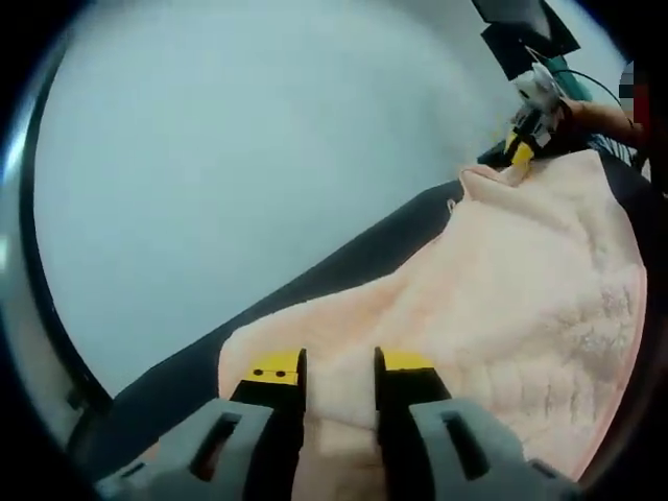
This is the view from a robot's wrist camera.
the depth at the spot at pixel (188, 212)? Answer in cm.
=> ~38.2 centimeters
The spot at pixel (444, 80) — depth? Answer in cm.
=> ~102.3 centimeters
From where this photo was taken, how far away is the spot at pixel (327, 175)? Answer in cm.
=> ~56.2 centimeters
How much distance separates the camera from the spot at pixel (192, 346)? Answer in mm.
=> ~354 millimeters
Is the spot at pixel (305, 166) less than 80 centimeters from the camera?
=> yes
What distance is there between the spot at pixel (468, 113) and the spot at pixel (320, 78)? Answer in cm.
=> ~120.0 centimeters
